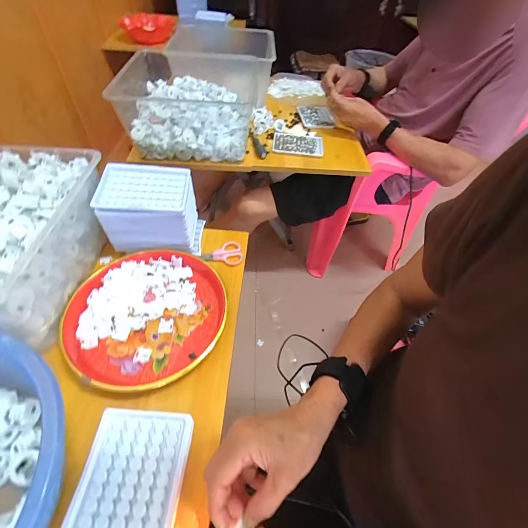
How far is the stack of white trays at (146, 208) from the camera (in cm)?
48.3
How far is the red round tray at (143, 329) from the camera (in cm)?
41.9
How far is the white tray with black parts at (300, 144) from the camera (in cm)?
77.1
